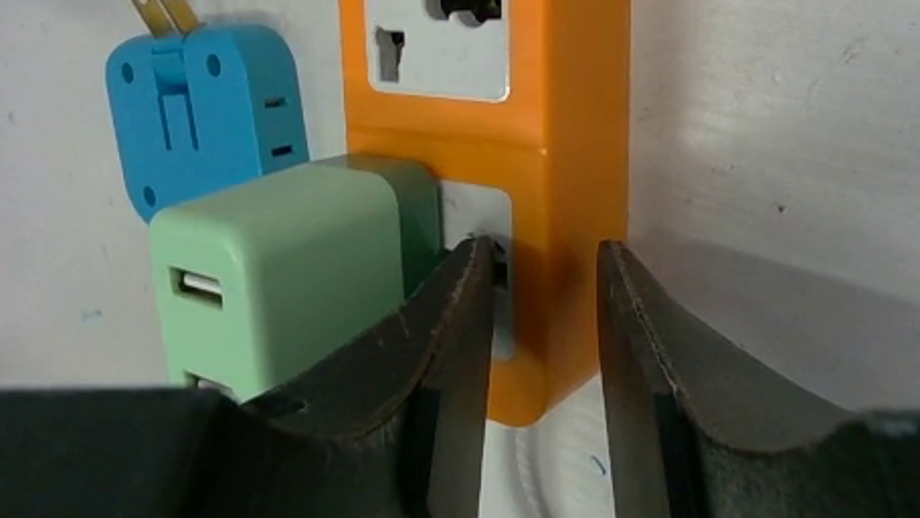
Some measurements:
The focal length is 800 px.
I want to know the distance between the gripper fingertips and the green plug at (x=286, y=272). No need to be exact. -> 0.05 meters
